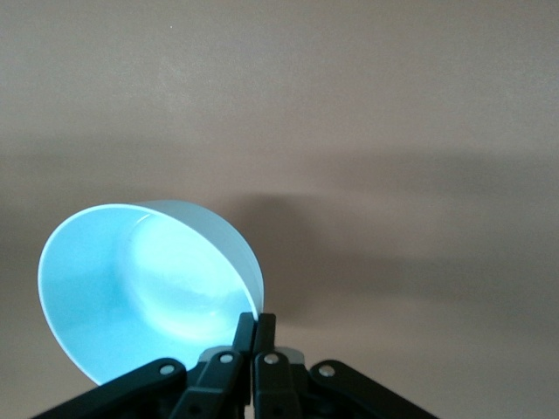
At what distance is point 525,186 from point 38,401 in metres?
0.51

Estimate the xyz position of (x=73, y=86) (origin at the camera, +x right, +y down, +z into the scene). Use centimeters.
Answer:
(-16.8, -10.1, 27.1)

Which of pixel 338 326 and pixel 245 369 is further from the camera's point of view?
pixel 338 326

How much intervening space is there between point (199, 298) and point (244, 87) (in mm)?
157

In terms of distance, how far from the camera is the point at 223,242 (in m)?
0.15

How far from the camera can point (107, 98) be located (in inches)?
10.63

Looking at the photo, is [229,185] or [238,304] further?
[229,185]

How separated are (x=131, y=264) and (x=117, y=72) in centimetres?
16.2

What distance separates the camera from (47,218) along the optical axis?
1.005ft

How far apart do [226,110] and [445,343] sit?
267 mm

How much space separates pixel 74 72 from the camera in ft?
0.88

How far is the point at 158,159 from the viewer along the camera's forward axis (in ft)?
0.91

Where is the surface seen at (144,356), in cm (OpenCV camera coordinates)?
(-7.5, 8.0, 18.4)

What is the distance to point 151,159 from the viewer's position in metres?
0.28

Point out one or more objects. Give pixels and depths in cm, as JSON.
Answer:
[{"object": "bowl", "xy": [130, 278], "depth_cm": 19.5}]

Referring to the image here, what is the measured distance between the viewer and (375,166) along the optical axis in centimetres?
25.8

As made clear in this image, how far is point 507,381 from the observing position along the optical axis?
11.44 inches

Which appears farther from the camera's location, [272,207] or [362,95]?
[272,207]
